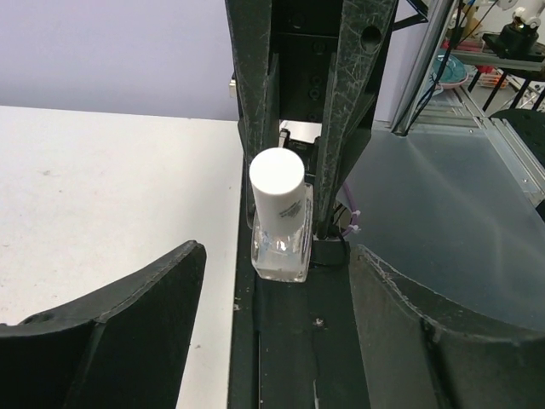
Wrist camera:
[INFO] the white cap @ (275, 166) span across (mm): 14
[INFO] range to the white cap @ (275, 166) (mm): 101
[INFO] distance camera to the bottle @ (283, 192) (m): 0.099
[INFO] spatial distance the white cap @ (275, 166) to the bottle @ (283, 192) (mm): 8
